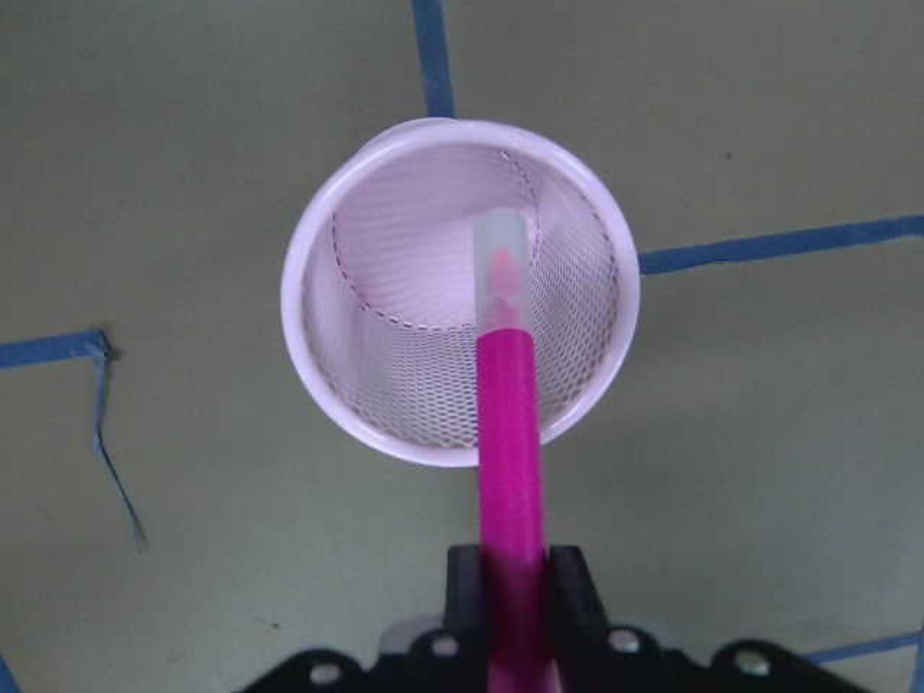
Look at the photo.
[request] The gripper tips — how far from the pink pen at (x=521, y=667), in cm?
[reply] 2.4 centimetres
